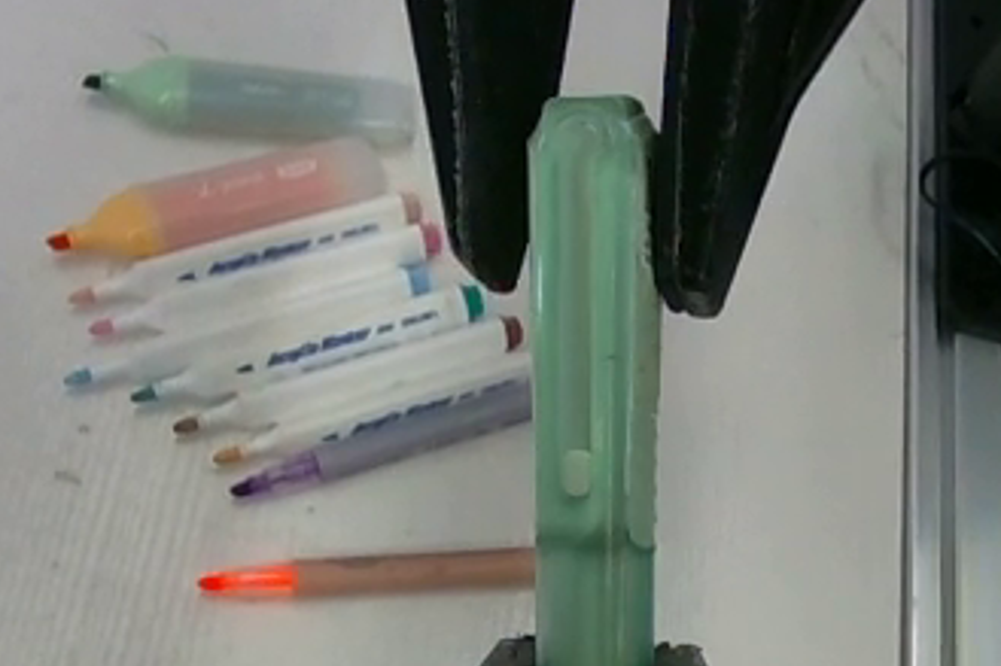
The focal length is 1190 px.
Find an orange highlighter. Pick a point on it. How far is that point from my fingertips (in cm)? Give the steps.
Where the fingertips would meet: at (616, 655), depth ≈ 14.8 cm
Orange highlighter: at (269, 190), depth ≈ 37.5 cm
Ahead = object depth - fingertip depth = 37.5 - 14.8 = 22.7 cm
Right of the fingertips ≈ -12.3 cm
Down from the fingertips ≈ -11.0 cm
Total distance = √(ahead² + right² + down²) = √(22.7² + (-12.3)² + (-11.0)²) = 28.1 cm
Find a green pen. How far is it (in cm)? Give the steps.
Pixel: (597, 320)
Opposite edges: (537, 485), (652, 485)
Size in pixels = 652 - 537 = 115 px
Actual size ≈ 1.3 cm
Depth = focal length · actual size / size in pixels = 1190 · 1.3 / 115 = 13.5 cm
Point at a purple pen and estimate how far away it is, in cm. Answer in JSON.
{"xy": [491, 412], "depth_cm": 38.1}
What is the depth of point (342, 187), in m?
0.387
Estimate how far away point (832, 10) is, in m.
0.136
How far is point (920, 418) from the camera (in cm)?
44.0
